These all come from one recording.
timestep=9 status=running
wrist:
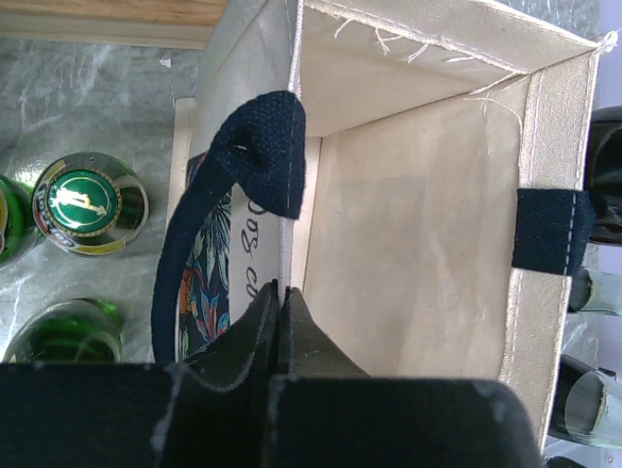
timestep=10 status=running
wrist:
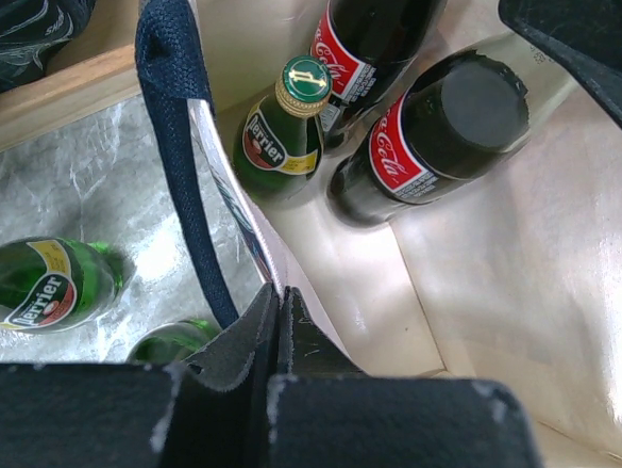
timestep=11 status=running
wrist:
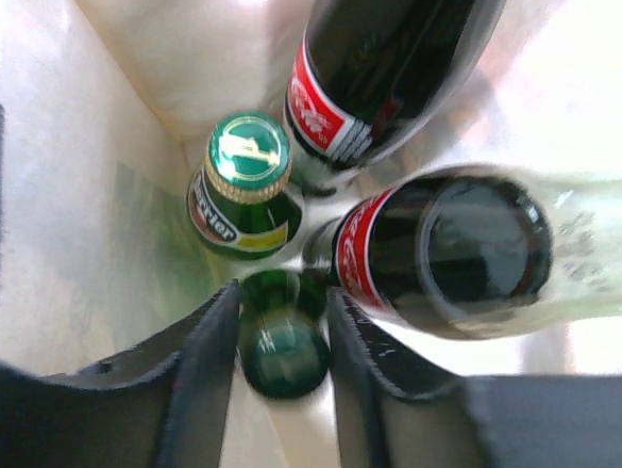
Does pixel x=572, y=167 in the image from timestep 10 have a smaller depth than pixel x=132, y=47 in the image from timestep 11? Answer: nope
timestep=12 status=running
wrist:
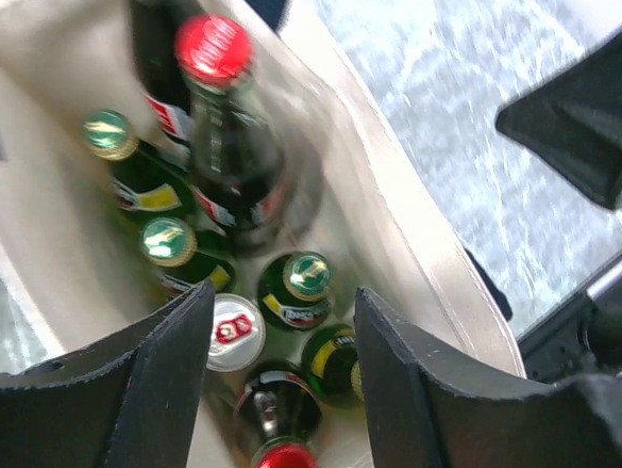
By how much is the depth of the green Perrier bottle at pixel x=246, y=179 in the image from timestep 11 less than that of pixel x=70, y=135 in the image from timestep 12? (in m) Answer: 0.182 metres
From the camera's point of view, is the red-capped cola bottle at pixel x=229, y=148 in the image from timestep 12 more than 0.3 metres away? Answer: nope
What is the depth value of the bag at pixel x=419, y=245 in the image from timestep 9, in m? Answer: 0.284 metres
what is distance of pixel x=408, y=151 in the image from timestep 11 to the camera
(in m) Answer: 0.264 metres
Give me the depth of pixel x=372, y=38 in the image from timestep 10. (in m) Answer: 0.220 metres
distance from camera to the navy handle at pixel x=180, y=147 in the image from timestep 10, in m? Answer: 0.148 metres
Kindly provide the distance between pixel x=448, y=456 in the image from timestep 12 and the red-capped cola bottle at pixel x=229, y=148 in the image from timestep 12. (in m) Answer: 0.184 metres
